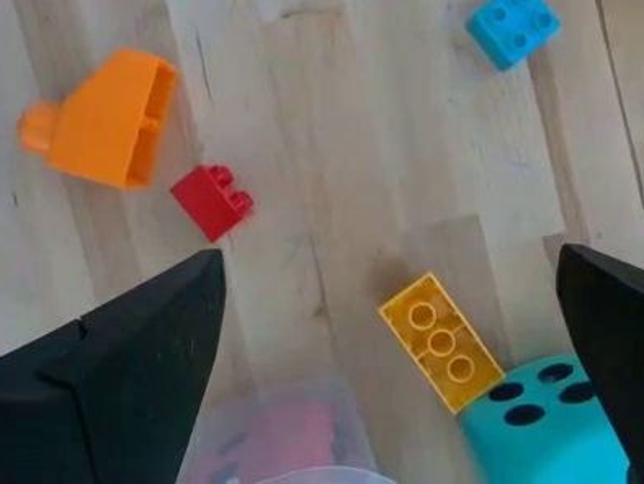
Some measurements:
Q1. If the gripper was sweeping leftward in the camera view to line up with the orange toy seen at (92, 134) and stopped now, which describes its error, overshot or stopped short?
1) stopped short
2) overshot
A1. 1

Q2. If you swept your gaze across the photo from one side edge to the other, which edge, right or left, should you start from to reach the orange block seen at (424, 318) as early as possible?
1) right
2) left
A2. 1

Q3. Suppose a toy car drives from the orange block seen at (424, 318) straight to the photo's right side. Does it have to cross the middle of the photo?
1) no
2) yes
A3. 1

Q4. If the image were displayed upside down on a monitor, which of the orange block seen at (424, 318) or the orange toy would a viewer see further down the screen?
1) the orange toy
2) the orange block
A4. 1

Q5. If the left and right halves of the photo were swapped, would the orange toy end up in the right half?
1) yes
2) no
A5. 1

